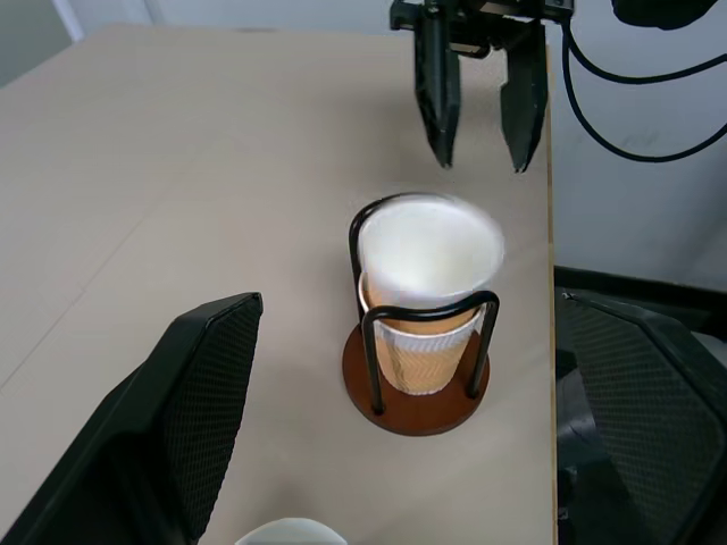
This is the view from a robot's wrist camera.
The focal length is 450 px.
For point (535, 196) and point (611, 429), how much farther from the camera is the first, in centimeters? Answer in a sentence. Point (535, 196) is farther by 34.2 cm.
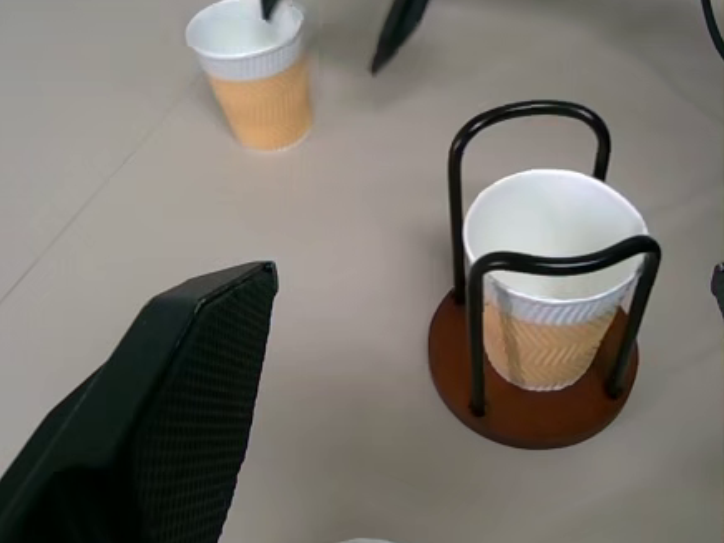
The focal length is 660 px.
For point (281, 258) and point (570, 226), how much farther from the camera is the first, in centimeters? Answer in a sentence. Point (281, 258) is farther by 12.2 cm.
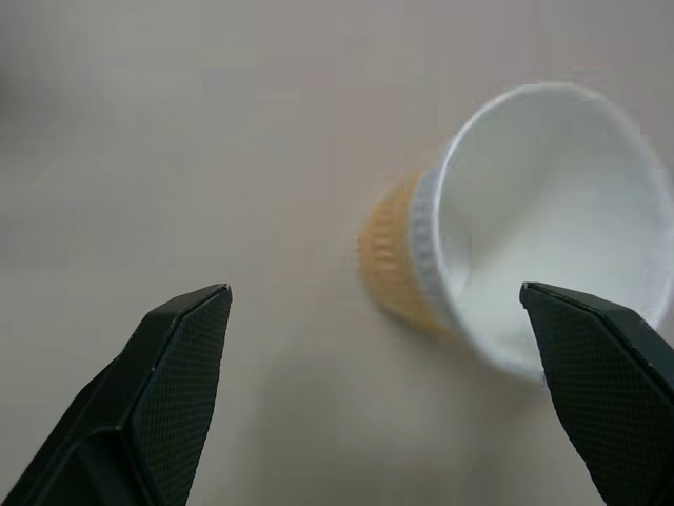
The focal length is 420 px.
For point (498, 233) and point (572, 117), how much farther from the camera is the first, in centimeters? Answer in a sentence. Point (498, 233) is farther by 5.2 cm.
